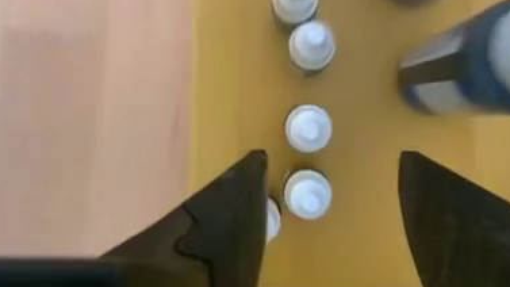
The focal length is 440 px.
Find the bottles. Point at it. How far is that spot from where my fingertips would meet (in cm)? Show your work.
Where the fingertips would meet: at (334, 184), depth ~ 10.9 cm
Bottles: at (307, 123), depth ~ 16.1 cm
Forward = object depth - fingertip depth = 16.1 - 10.9 = 5.2 cm
Right of the fingertips ~ -0.5 cm
Down from the fingertips ~ -1.3 cm
Distance = sqrt(forward**2 + right**2 + down**2) = sqrt(5.2**2 + (-0.5)**2 + (-1.3)**2) = 5.4 cm
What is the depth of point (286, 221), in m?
0.20
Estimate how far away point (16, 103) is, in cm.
19.8
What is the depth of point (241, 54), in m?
0.20
